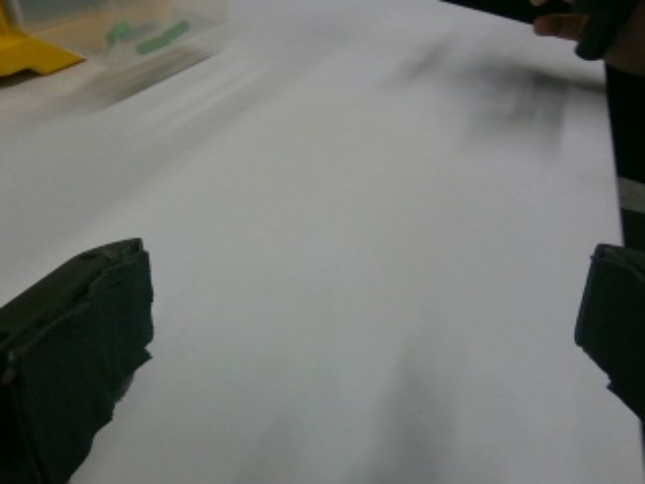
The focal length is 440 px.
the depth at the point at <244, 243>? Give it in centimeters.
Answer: 19.5 centimeters.
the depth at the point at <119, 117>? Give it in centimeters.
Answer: 25.4 centimeters.
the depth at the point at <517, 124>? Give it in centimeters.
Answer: 32.2 centimeters.
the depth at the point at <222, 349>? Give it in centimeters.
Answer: 15.6 centimeters.
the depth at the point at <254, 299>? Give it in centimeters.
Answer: 17.4 centimeters.
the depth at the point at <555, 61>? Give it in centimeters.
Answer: 43.4 centimeters.
